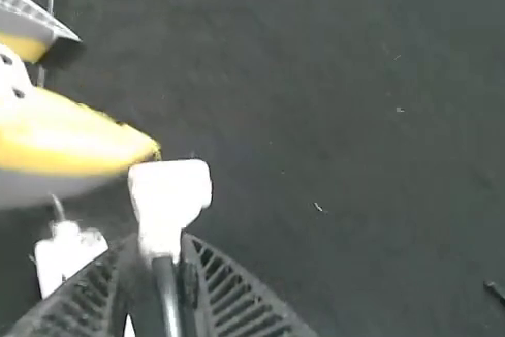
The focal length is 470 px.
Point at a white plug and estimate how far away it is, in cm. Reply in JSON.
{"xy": [171, 191], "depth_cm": 12.6}
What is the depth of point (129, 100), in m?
0.232
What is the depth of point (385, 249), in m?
0.241
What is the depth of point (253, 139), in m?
0.243
